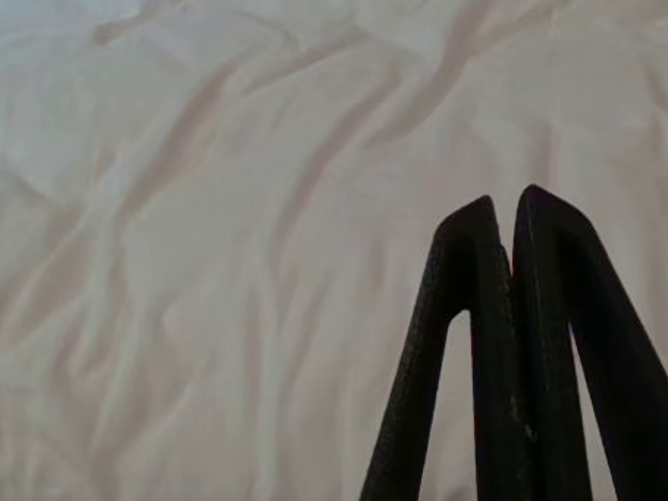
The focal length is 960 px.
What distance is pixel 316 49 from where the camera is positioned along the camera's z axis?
54.8 cm

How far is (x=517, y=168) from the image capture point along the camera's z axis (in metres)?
0.45

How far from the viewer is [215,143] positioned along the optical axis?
1.587ft

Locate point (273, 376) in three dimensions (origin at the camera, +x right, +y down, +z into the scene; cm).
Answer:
(-2.3, 5.1, 38.4)

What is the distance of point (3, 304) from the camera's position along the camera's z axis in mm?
422

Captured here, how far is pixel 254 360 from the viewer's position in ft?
1.28

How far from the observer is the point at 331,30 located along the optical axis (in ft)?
1.85

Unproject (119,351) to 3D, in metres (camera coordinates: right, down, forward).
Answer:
(-0.088, 0.042, 0.401)

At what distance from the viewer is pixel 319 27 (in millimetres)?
569

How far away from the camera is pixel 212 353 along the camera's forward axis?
394mm

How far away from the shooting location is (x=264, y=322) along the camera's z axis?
0.40 metres

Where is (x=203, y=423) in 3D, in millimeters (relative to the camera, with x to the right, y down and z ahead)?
(-51, 69, 380)
